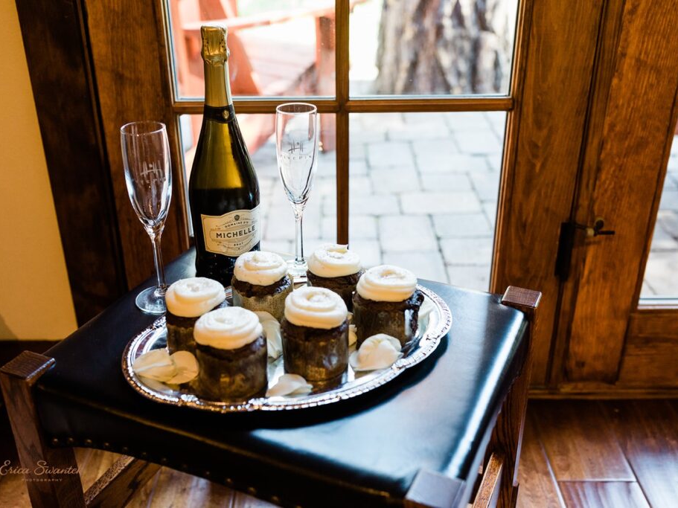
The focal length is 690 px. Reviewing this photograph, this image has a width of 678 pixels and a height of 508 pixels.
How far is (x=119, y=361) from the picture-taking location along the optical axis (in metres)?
0.85

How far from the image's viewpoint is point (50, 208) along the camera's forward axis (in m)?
1.35

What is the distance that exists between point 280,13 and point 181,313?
652 mm

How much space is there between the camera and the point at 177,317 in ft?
2.71

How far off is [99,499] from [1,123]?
71 centimetres

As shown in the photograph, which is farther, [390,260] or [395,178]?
[395,178]

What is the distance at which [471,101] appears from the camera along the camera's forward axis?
4.10ft

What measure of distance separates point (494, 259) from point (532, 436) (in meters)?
0.40

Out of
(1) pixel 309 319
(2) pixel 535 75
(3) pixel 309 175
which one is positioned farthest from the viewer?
(2) pixel 535 75

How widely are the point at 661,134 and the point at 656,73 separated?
0.38 feet

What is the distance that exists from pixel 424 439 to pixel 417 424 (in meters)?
0.02

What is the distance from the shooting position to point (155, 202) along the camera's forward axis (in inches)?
38.5

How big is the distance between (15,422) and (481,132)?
1003 mm

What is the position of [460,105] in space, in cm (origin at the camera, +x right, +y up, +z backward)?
(22, 27, -125)

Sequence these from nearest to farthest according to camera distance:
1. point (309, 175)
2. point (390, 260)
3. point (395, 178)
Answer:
point (309, 175) < point (390, 260) < point (395, 178)

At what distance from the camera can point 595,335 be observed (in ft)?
4.75

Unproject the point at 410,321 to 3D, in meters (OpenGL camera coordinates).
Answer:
(0.09, -0.09, -0.88)

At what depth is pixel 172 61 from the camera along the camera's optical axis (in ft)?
4.03

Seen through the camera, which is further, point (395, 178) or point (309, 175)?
point (395, 178)

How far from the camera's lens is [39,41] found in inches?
46.4

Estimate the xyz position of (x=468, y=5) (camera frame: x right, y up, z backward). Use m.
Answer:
(0.23, 0.44, -1.22)

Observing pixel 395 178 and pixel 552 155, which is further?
pixel 395 178

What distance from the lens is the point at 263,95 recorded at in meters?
1.27
